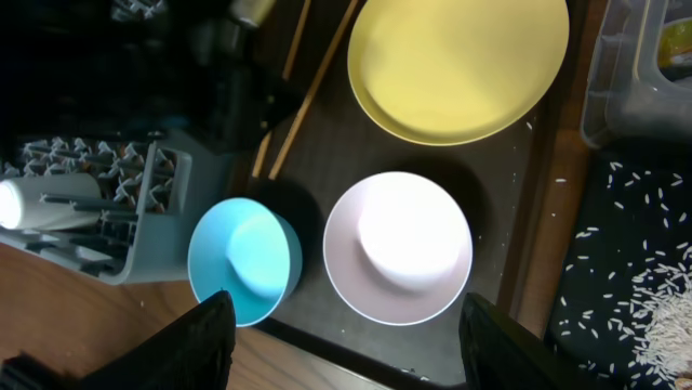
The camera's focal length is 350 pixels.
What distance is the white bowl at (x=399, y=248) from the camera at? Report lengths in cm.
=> 31.4 centimeters
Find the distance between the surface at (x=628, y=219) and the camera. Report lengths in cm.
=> 25.9 centimeters
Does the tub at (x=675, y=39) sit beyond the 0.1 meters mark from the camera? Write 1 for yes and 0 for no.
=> 1
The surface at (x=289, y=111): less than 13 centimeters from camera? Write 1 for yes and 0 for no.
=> 0
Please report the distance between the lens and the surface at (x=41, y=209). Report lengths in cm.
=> 39.4 centimeters
